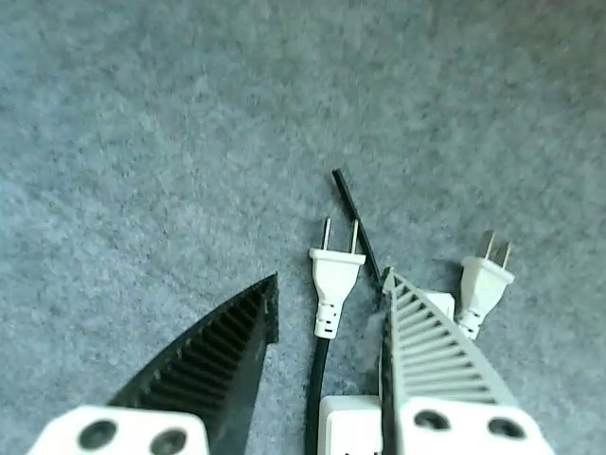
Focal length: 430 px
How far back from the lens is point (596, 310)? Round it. Around 21 centimetres.
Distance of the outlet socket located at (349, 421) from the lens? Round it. The depth is 17 centimetres.
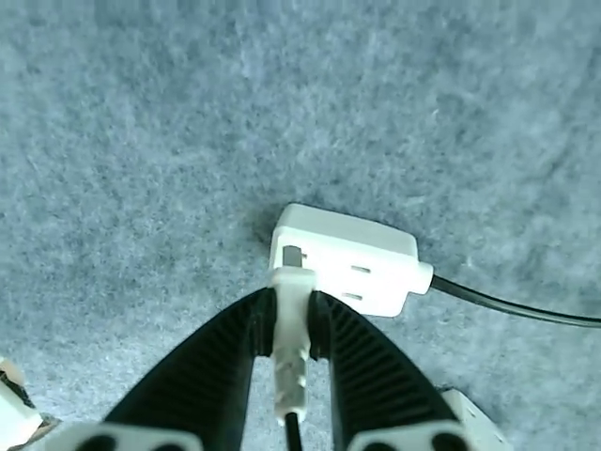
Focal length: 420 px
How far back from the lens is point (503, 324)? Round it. Around 17 centimetres.
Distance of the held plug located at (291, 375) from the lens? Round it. The depth is 11 centimetres.
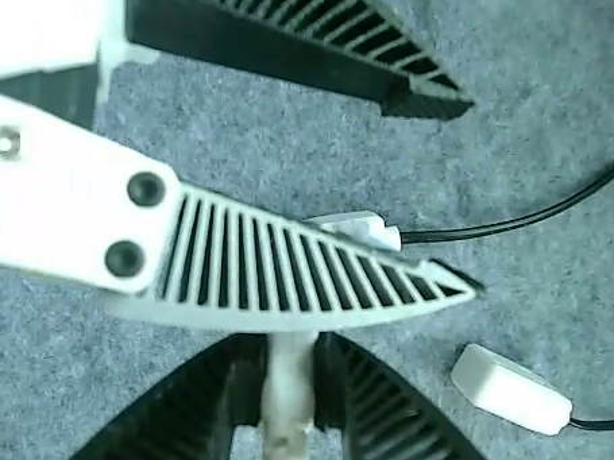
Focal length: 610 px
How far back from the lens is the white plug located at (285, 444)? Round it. Around 12 centimetres.
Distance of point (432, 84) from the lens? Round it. The depth is 13 centimetres.
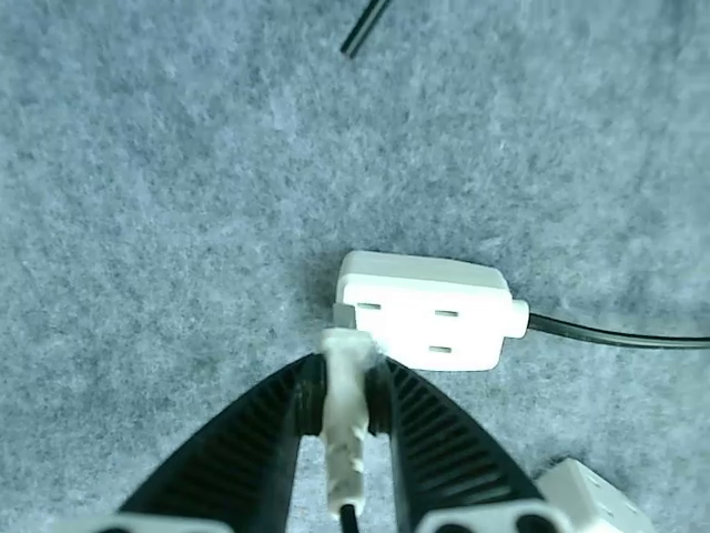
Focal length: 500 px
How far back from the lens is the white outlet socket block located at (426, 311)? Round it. Around 14 centimetres.
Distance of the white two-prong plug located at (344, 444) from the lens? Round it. The depth is 12 centimetres.
